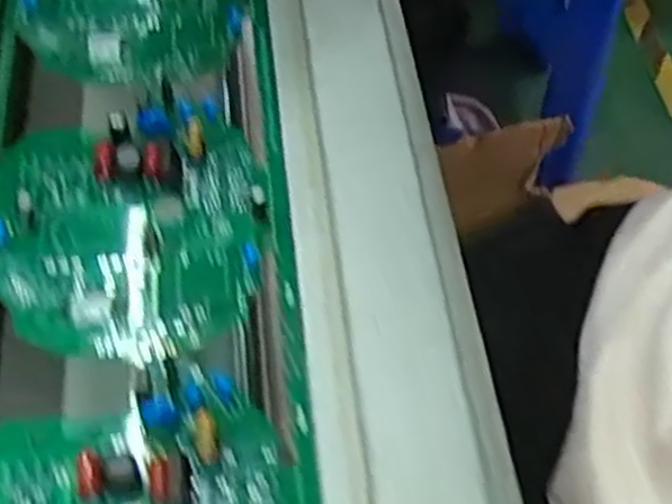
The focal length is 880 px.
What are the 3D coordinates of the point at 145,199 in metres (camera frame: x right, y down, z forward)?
(-0.059, -0.016, 0.270)

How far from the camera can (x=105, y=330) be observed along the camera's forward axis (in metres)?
0.243

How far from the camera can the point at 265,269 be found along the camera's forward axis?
0.262 m

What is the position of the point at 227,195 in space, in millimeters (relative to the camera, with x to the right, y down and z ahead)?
(-34, -18, 277)

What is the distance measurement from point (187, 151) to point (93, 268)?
0.171ft

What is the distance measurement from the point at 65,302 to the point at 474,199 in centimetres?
76.3

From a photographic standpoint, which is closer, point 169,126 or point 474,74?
point 169,126

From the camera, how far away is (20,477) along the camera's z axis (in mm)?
217

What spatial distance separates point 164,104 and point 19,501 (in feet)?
0.446

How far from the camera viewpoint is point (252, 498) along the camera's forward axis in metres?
0.221

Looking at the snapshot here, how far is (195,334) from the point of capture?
246 mm

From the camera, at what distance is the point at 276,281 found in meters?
0.260

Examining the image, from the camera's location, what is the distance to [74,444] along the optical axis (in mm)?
223

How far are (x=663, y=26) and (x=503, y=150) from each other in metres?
0.693

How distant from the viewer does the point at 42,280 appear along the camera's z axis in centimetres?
25.1

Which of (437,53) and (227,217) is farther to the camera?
(437,53)

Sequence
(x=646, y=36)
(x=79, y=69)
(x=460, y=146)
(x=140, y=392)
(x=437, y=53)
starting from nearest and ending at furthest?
1. (x=140, y=392)
2. (x=79, y=69)
3. (x=460, y=146)
4. (x=437, y=53)
5. (x=646, y=36)

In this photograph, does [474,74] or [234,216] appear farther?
[474,74]

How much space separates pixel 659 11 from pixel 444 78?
405mm

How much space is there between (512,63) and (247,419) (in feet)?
4.074

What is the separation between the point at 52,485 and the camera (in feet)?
0.711

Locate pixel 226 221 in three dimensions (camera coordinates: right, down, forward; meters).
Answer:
(-0.034, -0.010, 0.270)

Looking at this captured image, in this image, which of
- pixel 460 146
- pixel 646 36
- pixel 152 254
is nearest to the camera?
pixel 152 254
